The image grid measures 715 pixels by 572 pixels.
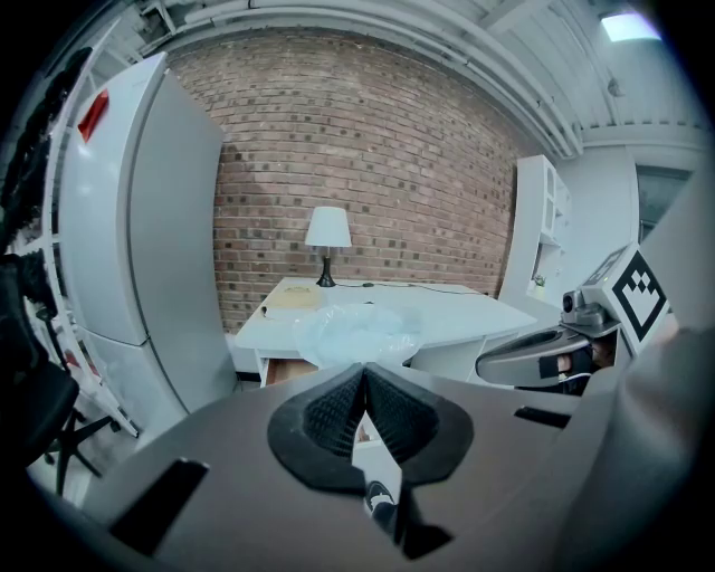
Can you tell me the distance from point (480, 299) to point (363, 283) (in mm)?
695

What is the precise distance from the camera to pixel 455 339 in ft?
1.54

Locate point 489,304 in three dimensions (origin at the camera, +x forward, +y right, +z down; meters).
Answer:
(0.796, 0.719, 0.119)

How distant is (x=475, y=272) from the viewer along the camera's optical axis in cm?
122.3

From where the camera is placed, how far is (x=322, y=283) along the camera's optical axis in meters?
0.80

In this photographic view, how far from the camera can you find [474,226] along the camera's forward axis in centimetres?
110.1

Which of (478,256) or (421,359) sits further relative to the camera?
(478,256)

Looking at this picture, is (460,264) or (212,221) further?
(460,264)

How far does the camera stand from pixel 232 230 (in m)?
0.76

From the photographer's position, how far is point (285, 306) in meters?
0.46

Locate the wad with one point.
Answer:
(359, 333)

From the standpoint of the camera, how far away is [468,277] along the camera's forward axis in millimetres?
1219

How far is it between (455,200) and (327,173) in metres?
0.85

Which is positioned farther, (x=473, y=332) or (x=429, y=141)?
(x=429, y=141)

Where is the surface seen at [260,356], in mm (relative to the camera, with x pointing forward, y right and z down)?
(418, -283, 211)

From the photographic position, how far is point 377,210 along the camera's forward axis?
35.93 inches

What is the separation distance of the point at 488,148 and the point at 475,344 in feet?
4.96

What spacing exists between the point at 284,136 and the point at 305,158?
17.5cm
